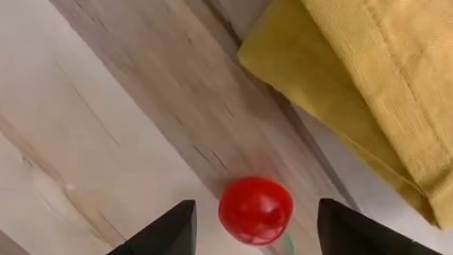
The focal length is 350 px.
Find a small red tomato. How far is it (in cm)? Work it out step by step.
Position in the image: (256, 202)
Edges: (223, 195), (286, 226)
Size in the image = sqrt((286 - 223)^2 + (226 - 195)^2) = 70 px
Physical size ≈ 2.4 cm
Distance = focal length * physical size / size in the image = 350 * 2.4 / 70 = 12.0 cm
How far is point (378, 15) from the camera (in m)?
0.090
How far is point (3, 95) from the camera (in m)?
0.121
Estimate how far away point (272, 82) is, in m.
0.109
